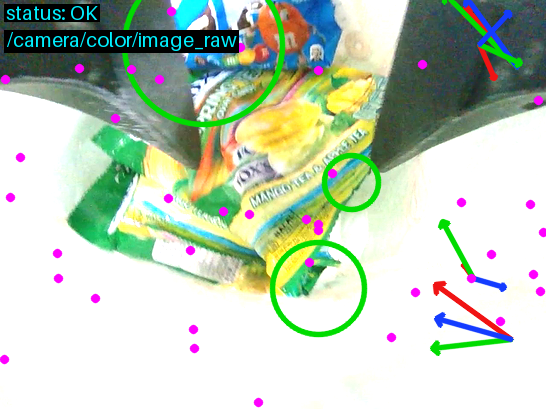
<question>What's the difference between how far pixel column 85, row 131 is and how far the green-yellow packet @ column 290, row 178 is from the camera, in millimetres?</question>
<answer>Approximately 37 millimetres</answer>
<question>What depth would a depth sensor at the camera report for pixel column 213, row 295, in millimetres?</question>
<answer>Approximately 179 millimetres</answer>
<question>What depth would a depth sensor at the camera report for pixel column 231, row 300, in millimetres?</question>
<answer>Approximately 180 millimetres</answer>
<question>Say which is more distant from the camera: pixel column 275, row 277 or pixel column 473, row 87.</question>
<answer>Pixel column 275, row 277</answer>
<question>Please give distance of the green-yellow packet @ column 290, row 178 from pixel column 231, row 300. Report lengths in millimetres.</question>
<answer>Approximately 73 millimetres</answer>
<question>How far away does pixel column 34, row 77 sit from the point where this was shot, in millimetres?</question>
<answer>Approximately 45 millimetres</answer>
